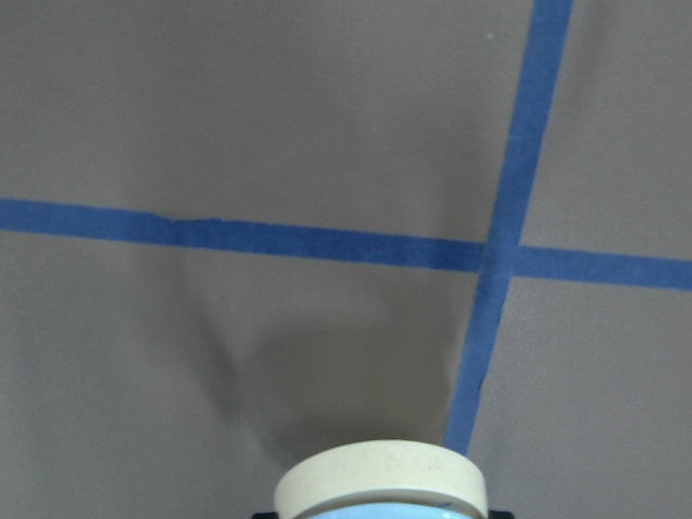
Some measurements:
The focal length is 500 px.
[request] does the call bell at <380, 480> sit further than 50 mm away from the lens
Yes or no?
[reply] yes
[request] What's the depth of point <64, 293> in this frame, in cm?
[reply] 15.8 cm
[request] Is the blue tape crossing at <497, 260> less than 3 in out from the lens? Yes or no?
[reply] no
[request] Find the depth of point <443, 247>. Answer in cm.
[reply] 15.3 cm
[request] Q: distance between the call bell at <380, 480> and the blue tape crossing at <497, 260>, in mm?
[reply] 73 mm
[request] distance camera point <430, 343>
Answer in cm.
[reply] 16.6 cm
